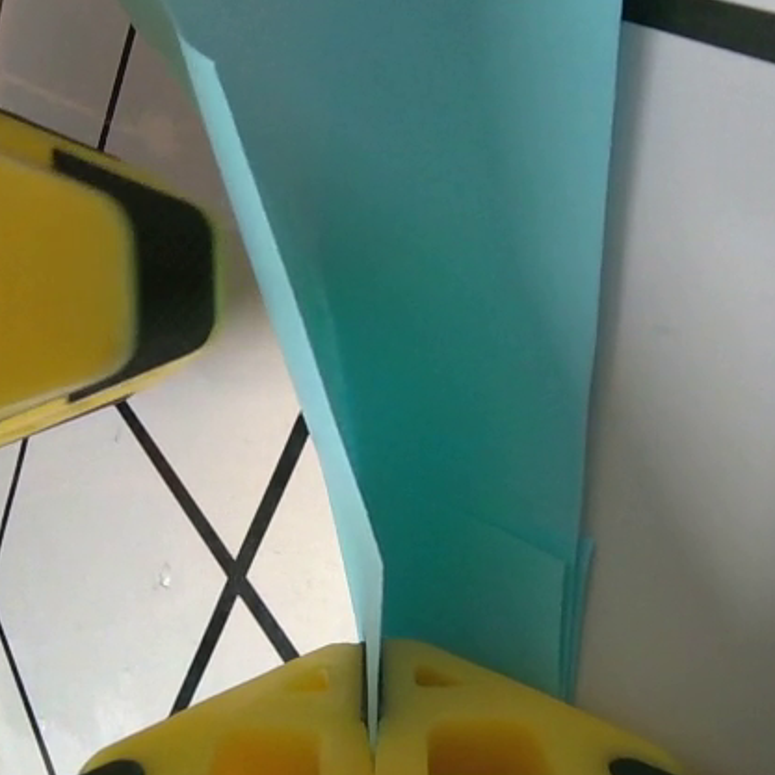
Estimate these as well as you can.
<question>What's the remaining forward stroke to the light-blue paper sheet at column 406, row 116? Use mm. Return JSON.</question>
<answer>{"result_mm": 22}</answer>
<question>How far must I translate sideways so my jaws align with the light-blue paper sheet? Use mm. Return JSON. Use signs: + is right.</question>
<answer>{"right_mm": 3}</answer>
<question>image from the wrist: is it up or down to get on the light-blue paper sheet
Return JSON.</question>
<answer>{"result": "up"}</answer>
